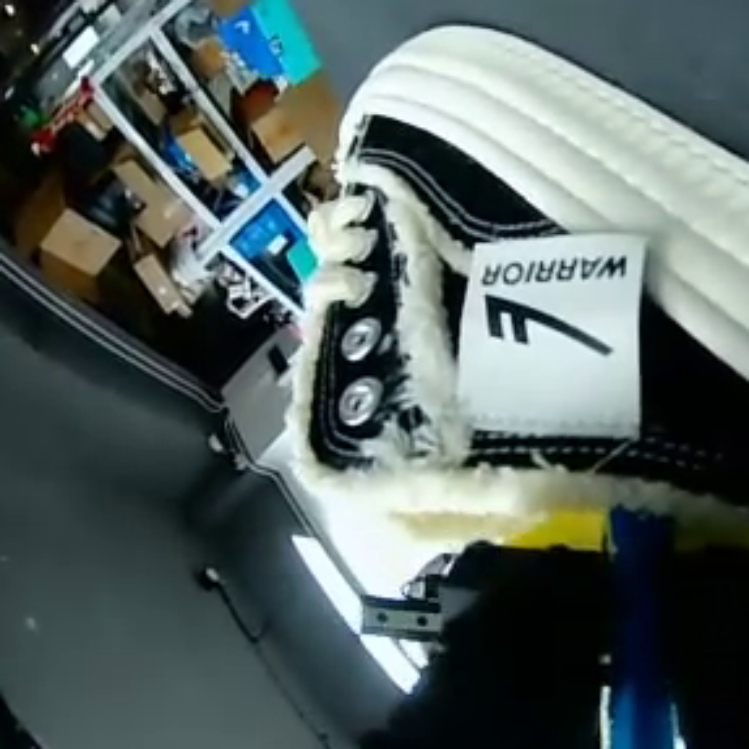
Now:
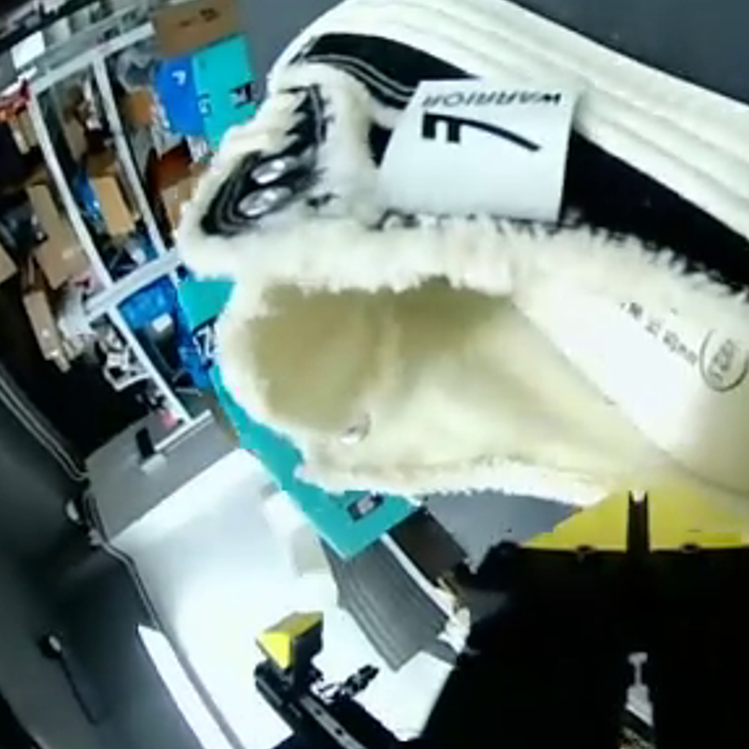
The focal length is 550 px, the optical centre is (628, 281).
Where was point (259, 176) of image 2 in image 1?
[349, 350]
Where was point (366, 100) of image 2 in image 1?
[433, 231]
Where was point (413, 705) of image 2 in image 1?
hidden
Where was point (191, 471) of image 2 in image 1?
hidden
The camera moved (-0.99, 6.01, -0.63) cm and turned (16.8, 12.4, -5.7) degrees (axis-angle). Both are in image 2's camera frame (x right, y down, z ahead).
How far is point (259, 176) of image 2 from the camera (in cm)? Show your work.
In image 1: (349, 350)
Lens distortion: too large to triangulate
Estimated depth ≈ 9.9 cm
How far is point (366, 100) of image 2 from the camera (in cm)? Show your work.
In image 1: (433, 231)
Lens distortion: too large to triangulate
Estimated depth ≈ 12.2 cm
